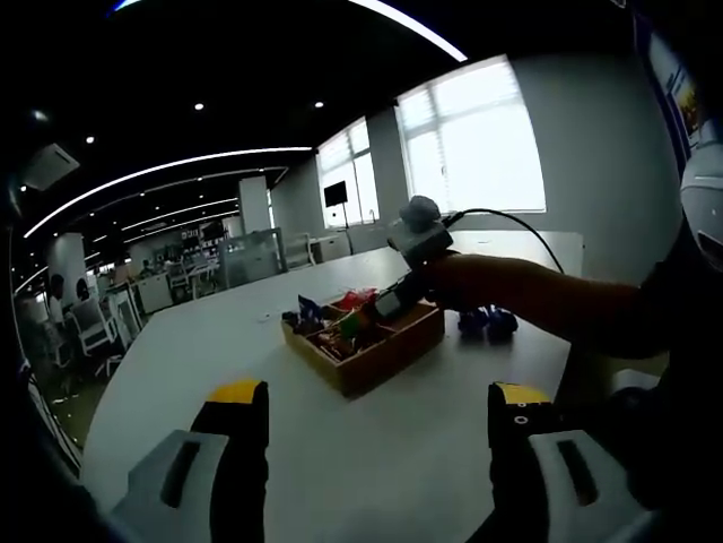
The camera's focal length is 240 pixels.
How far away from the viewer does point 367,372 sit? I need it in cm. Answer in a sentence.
I'd estimate 28 cm.
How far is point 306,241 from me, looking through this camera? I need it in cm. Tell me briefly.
Around 338 cm.
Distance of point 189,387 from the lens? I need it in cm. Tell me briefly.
Maybe 27 cm.
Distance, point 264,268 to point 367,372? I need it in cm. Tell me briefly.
About 126 cm, straight-line.
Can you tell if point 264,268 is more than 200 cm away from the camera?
No.
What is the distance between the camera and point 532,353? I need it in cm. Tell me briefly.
26 cm.
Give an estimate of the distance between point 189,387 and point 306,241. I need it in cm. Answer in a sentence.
That's roughly 326 cm.
